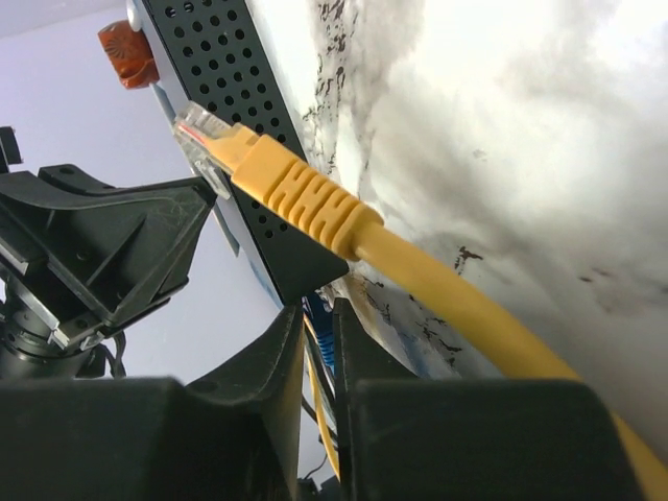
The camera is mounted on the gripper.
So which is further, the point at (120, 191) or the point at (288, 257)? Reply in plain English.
The point at (120, 191).
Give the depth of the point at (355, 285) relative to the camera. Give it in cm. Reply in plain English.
I'd estimate 14.1 cm.
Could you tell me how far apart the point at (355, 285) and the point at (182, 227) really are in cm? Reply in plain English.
It comes to 9.9 cm.
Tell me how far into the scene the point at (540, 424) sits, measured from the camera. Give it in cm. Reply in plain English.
Its depth is about 3.1 cm.
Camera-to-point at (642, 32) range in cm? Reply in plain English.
Depth: 3.0 cm.
